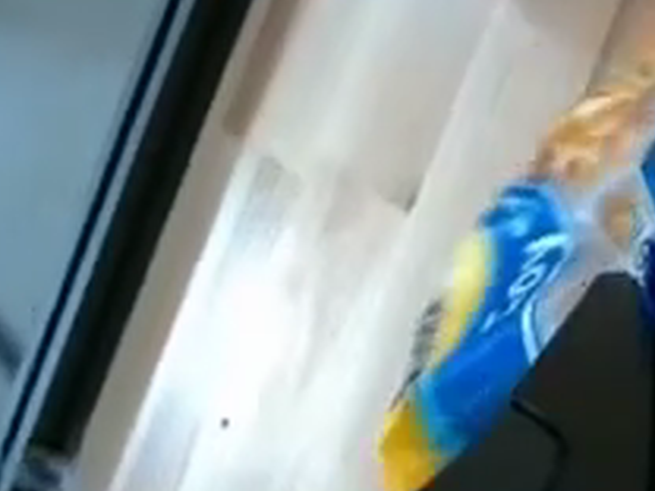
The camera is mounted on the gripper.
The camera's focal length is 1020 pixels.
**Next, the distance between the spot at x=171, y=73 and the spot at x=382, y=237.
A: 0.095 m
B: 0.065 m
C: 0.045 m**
A: 0.095 m

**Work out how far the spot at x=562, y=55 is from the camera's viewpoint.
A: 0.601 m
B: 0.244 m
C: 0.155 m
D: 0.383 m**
B: 0.244 m

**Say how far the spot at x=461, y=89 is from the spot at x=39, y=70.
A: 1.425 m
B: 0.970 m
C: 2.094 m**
C: 2.094 m

